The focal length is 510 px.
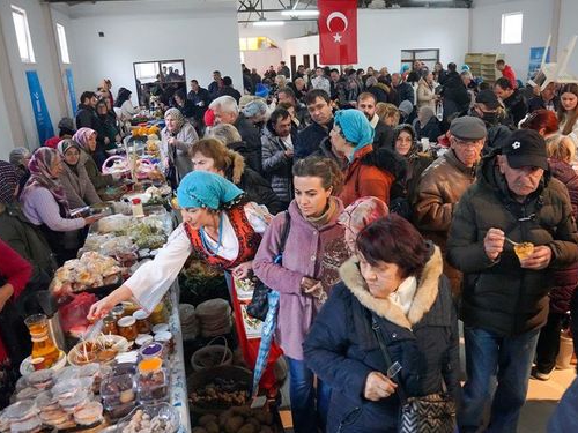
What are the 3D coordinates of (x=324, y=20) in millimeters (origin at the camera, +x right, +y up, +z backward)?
(416, 2308, -5963)

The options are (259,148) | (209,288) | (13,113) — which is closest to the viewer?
(209,288)

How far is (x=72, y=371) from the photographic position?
7.59 feet

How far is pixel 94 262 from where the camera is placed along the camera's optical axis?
10.6 ft

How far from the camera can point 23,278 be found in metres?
2.49

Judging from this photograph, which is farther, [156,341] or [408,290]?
[156,341]

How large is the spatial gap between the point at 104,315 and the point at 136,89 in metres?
13.1

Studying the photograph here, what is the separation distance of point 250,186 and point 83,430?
1.94 m

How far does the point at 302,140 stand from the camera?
4453 millimetres

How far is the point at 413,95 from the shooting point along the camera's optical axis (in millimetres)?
10877

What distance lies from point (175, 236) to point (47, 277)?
2.85 feet

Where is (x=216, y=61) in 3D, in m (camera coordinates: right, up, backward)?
(-2.08, 4.48, -14.84)

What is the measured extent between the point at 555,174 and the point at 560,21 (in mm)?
12738

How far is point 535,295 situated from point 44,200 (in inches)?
139

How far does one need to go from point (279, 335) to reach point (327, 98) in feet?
9.32

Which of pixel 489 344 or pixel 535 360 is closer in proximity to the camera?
pixel 489 344

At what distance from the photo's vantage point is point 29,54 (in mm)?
8799

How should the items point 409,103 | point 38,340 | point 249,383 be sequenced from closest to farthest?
1. point 38,340
2. point 249,383
3. point 409,103

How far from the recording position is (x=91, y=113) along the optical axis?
28.7 ft

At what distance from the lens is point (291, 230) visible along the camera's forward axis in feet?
8.11

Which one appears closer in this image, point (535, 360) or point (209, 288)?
point (535, 360)

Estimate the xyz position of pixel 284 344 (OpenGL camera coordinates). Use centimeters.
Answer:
(-2, -66, -261)

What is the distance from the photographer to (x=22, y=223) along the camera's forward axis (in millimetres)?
3207
